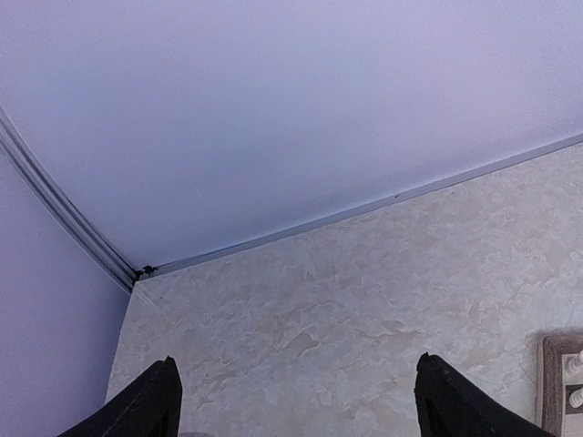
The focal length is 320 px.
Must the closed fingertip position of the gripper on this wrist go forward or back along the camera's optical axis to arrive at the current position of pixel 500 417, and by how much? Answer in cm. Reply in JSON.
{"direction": "back", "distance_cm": 4.1}

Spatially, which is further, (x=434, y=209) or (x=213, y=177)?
(x=213, y=177)

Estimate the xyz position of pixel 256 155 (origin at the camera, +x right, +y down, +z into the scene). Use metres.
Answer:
(-0.054, -0.095, 0.474)

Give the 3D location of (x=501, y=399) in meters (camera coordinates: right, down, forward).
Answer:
(0.208, 0.180, 0.239)

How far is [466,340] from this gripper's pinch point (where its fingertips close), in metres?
0.292

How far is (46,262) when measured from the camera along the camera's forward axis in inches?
17.11

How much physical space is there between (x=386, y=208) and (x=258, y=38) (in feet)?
1.025

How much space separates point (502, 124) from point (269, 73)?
39.3 cm

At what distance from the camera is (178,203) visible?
524 mm

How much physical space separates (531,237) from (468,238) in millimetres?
93

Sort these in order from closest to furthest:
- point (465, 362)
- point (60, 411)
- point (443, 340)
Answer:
point (465, 362) → point (443, 340) → point (60, 411)

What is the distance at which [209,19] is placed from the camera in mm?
341

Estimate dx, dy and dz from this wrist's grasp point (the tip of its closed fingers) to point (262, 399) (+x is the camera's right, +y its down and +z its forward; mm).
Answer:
(-36, 161, 242)

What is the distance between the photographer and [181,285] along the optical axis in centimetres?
52.9

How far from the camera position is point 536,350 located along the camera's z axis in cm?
25.5

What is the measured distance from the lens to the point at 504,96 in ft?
1.368

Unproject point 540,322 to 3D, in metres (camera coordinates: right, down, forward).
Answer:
(0.277, 0.116, 0.272)

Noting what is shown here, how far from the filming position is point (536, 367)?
0.243 metres

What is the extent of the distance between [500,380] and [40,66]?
71.2 centimetres

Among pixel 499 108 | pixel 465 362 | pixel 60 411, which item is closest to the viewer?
pixel 465 362

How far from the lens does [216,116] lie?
0.429 meters

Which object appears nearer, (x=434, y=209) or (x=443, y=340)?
(x=443, y=340)

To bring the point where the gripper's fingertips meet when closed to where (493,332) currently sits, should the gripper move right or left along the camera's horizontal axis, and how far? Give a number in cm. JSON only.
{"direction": "right", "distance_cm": 22.0}

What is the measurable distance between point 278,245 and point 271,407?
0.259 metres

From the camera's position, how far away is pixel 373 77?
0.404 meters

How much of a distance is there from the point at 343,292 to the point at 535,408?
275mm

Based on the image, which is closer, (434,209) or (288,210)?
(434,209)
